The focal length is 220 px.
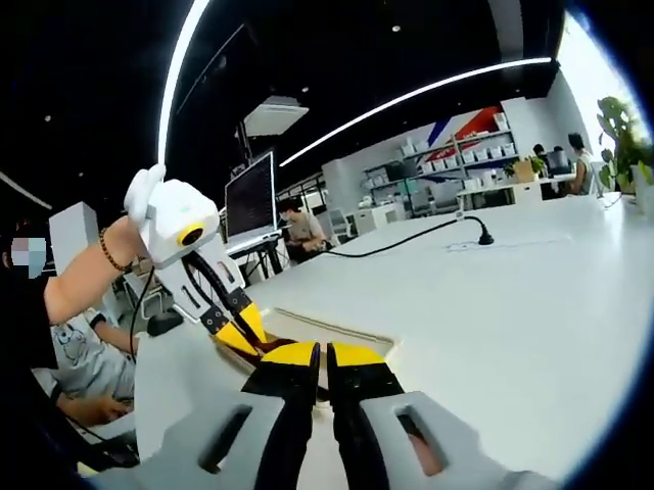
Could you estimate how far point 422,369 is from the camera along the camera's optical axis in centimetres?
13.9

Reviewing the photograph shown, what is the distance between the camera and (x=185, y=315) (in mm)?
164

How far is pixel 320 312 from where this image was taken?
0.303 meters

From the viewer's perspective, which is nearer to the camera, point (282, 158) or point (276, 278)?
point (276, 278)

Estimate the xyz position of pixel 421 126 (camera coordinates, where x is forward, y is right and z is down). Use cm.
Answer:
(431.6, 238.1, -290.7)

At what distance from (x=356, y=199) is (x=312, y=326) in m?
5.659

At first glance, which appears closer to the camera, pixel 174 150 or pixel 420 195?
pixel 174 150

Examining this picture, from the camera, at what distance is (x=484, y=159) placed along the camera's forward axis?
329.1cm

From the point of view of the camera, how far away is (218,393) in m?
0.155

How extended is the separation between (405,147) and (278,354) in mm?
5447

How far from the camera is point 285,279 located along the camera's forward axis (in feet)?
1.802

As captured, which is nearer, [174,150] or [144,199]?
[144,199]

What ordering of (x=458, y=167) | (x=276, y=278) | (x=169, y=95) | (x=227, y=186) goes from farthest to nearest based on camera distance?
(x=458, y=167) > (x=169, y=95) > (x=227, y=186) > (x=276, y=278)

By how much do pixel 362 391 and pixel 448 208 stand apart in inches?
165.13

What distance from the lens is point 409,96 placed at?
303.2 centimetres

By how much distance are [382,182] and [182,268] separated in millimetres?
5491

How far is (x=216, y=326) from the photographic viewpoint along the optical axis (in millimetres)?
174

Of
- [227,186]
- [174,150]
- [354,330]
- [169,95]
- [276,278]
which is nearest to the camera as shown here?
[354,330]

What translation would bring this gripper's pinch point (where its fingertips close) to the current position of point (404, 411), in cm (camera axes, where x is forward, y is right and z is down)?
(-8.0, 1.3, -0.4)

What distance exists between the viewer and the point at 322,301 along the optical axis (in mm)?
342

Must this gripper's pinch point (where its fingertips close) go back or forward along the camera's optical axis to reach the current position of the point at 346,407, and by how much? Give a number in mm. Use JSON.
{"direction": "back", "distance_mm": 72}

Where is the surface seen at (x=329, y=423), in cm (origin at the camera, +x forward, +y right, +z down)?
(11.1, 0.4, 12.4)

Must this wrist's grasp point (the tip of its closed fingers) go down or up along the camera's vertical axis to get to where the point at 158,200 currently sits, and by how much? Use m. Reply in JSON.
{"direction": "up", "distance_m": 0.090}

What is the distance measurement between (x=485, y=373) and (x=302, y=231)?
2.412 meters

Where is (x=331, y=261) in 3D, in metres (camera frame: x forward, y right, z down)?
(0.604, 0.020, 0.049)

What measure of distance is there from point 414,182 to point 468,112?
2429 millimetres

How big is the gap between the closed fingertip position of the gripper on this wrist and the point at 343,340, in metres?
0.101
